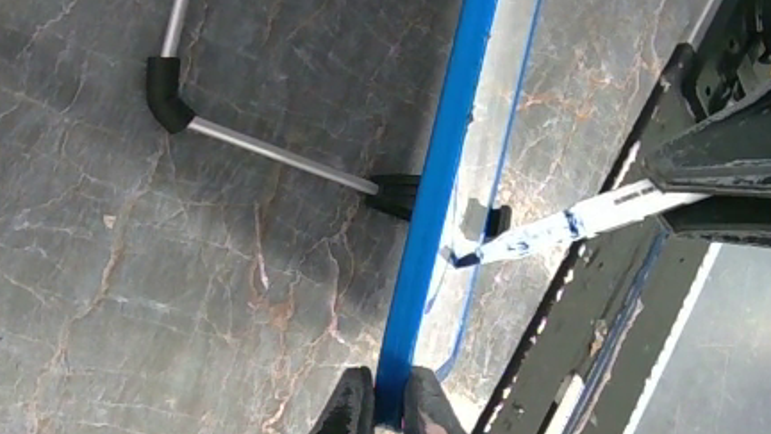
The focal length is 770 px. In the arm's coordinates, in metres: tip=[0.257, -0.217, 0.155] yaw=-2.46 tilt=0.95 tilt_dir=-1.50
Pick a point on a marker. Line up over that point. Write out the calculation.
Marker: pixel (630, 204)
Going straight down, the gripper lands at: (120, 293)
Error right in the picture ≈ 0.083 m
Error up in the picture ≈ 0.032 m
Picture right, in the arm's axes = (cos(yaw), sin(yaw)) = (cos(-2.46), sin(-2.46)) = (-0.777, -0.630)
Picture up, in the arm's axes = (-sin(yaw), cos(yaw)) = (0.630, -0.777)
Move = error right × picture right + error up × picture up = 0.083 × (-0.777, -0.630) + 0.032 × (0.630, -0.777) = (-0.044, -0.077) m
Target = tip + move = (0.257, -0.217) + (-0.044, -0.077) = (0.213, -0.294) m
Distance to move = √((-0.044)² + (-0.077)²) = 0.089 m
Already lined up (within 0.02 m)? 0.089 ≥ 0.02, so no
